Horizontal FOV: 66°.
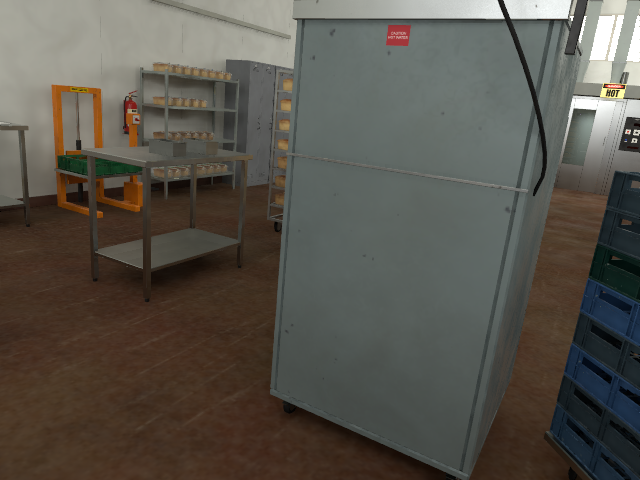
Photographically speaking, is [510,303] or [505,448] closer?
[510,303]

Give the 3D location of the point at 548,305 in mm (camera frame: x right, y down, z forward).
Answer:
(1736, 498, 3716)

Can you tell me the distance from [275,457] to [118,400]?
0.76 metres

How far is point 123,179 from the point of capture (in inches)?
236.23

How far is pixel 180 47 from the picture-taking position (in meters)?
6.32

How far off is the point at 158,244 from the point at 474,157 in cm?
267.2

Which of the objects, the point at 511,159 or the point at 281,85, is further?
the point at 281,85

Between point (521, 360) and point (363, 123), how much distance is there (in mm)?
1897

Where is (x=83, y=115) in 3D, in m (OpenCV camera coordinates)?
(-2.598, -1.368, 5.373)

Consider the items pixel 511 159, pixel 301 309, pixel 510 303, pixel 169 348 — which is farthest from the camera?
pixel 169 348

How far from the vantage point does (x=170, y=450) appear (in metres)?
1.85

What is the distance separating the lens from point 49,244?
401.4 cm

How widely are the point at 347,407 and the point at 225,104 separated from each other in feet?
20.17

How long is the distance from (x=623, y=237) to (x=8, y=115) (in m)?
5.20

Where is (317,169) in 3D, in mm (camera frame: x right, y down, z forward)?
(-9, -254, 1762)

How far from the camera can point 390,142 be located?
5.258ft

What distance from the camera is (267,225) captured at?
17.284 feet

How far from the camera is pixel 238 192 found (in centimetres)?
690.9

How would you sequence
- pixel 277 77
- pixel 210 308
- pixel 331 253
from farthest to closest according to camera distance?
1. pixel 277 77
2. pixel 210 308
3. pixel 331 253

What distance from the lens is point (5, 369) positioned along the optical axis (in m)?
2.26

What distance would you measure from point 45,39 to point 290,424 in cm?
471.3

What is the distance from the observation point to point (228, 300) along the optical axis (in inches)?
128.17
